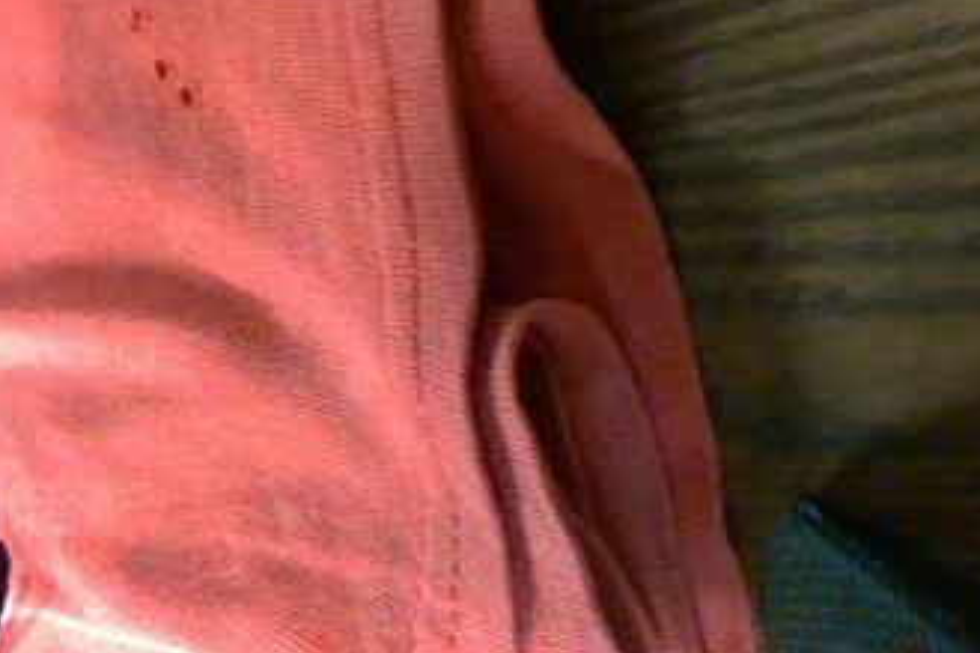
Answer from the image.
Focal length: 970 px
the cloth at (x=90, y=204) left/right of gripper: Left.
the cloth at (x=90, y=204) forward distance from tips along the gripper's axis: 2.6 inches.
